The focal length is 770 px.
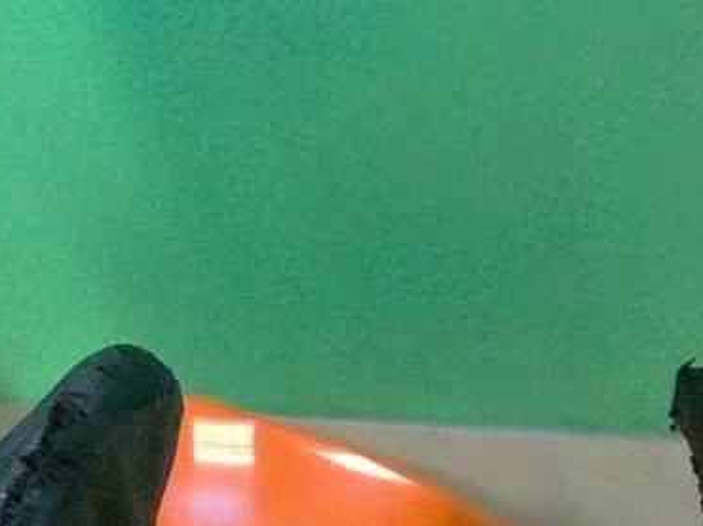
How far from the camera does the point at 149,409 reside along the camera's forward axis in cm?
8.6

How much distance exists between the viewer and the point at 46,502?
0.215 feet

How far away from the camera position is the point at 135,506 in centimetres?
8.0

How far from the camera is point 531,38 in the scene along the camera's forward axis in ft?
0.735

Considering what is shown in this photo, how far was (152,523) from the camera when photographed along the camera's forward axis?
87 mm

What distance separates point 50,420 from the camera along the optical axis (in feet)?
0.242

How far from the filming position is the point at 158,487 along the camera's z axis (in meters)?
0.090
